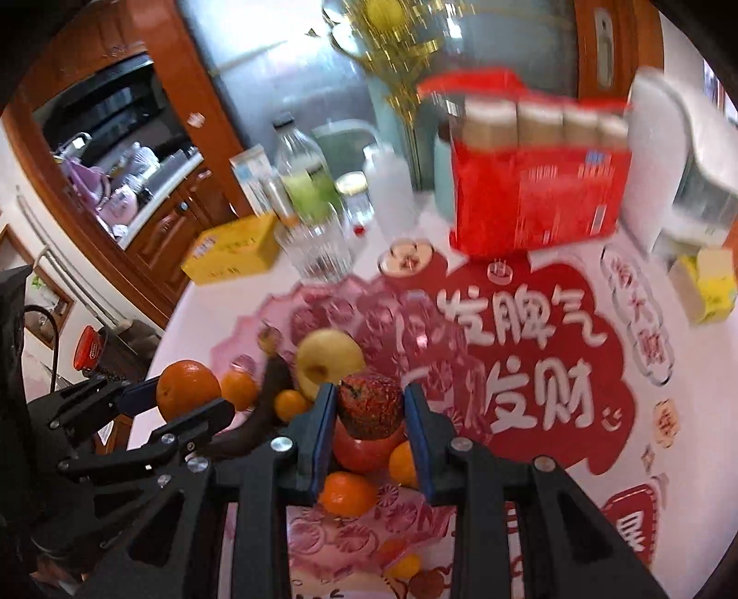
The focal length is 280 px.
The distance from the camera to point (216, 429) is 13.0 centimeters.
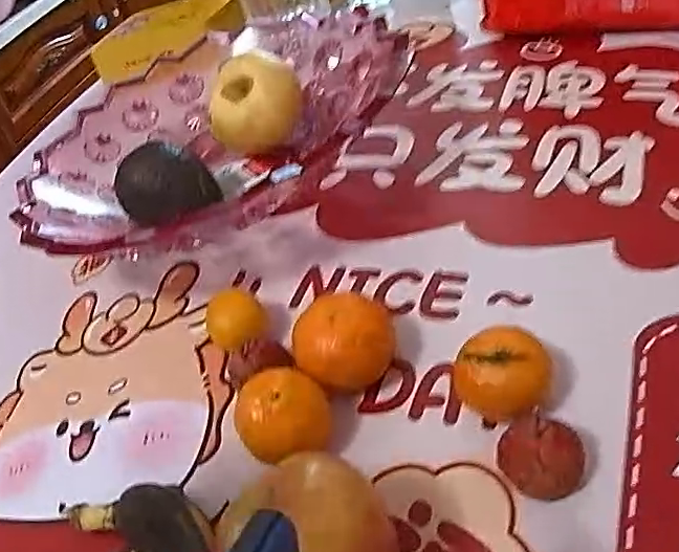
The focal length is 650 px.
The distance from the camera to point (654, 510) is 20.4 centimeters.
